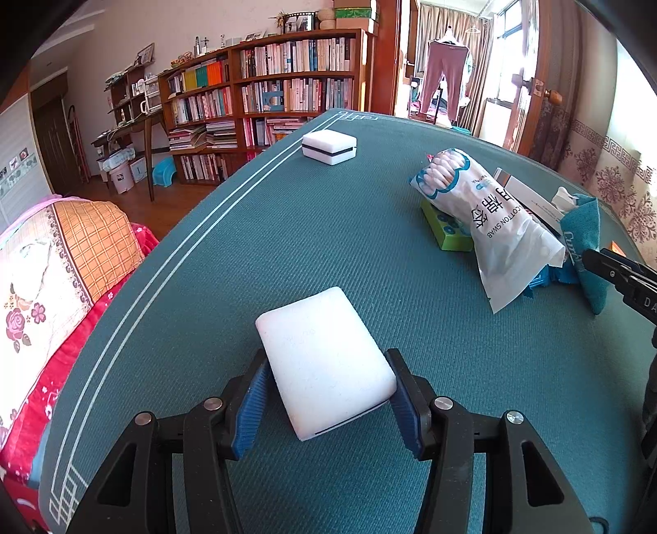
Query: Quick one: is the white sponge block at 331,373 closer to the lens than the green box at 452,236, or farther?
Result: closer
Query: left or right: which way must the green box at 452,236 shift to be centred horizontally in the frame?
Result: left
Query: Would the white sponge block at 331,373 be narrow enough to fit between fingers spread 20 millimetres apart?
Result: no
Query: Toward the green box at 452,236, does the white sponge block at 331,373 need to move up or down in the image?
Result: up
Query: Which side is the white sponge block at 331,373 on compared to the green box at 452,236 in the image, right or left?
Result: left
